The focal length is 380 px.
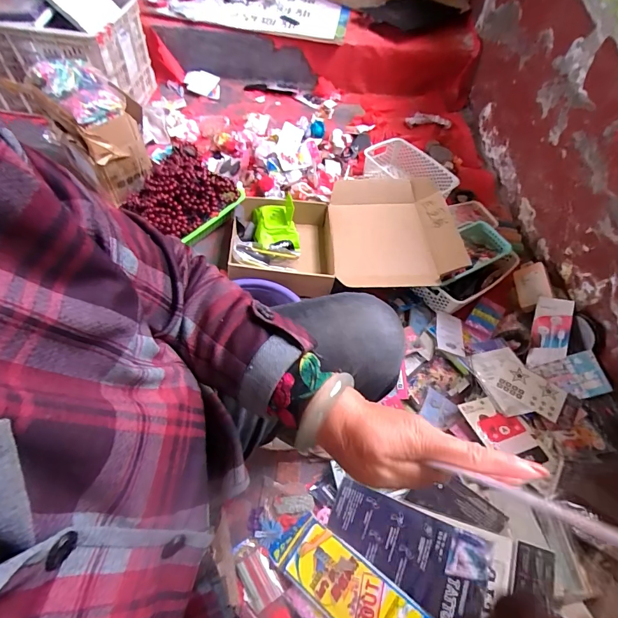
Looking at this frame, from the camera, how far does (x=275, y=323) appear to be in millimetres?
333

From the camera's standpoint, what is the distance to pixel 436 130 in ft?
5.160

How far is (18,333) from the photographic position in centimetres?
19.0

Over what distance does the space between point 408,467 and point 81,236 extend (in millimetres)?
251

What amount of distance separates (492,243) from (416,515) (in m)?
0.760

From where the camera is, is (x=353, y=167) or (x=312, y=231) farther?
(x=353, y=167)

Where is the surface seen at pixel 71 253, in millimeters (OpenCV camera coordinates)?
(-129, -30, 206)

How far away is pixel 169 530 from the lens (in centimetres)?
25.7

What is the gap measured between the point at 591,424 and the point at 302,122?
1370mm

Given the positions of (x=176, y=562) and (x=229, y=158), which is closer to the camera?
(x=176, y=562)

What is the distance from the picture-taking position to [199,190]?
1087mm

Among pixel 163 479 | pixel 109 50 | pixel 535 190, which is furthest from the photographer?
pixel 109 50

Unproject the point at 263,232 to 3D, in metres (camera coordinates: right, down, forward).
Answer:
(-0.128, -0.215, 1.062)

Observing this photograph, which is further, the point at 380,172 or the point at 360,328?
the point at 380,172

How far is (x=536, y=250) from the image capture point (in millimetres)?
1142

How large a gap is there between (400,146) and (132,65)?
1082 millimetres

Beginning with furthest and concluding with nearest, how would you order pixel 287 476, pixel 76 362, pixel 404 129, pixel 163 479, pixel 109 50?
pixel 404 129, pixel 109 50, pixel 287 476, pixel 163 479, pixel 76 362

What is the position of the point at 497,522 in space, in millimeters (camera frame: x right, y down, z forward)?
(330, 374, 664)

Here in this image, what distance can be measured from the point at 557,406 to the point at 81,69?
1461mm

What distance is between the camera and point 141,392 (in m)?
0.260

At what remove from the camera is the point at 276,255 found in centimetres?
102.1

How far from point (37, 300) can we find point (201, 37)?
73.39 inches

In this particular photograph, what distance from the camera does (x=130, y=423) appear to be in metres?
0.229
